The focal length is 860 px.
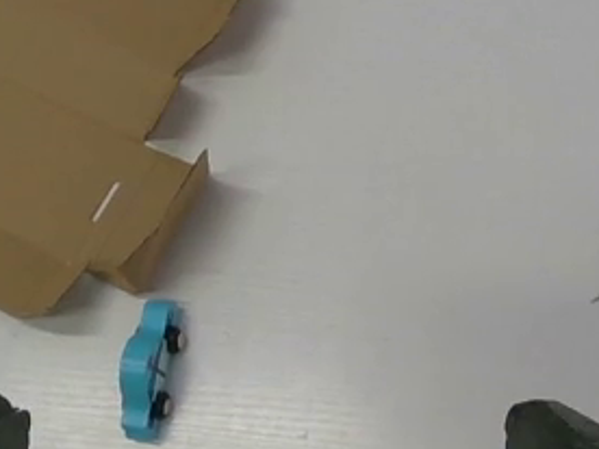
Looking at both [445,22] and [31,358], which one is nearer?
[31,358]

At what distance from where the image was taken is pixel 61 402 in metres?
0.495

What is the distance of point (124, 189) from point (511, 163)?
23.9 centimetres

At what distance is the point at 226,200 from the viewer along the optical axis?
0.530 meters

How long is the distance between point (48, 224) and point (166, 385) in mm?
132

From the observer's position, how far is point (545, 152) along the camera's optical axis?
519 mm

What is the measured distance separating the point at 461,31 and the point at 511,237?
5.61 inches

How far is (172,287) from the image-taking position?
51.3 cm

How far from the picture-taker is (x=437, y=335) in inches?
19.08

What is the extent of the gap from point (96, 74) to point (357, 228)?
207 millimetres

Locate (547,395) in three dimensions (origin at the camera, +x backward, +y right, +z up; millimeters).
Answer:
(-465, 136, -95)

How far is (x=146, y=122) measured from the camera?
1.821 ft

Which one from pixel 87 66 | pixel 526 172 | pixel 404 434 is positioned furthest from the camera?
pixel 87 66

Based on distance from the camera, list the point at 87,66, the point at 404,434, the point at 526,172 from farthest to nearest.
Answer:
the point at 87,66 → the point at 526,172 → the point at 404,434

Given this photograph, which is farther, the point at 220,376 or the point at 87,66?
the point at 87,66

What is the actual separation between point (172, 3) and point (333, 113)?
139 millimetres

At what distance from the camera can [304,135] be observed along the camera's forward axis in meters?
0.540

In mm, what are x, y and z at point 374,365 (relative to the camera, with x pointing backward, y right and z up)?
(-482, 42, -81)

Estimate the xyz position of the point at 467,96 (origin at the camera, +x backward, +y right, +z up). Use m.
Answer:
(-0.538, 0.104, 0.078)

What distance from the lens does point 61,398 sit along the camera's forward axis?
19.50 inches

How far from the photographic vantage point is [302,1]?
0.577 metres

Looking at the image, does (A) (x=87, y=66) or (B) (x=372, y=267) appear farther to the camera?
(A) (x=87, y=66)

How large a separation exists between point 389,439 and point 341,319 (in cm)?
7.4
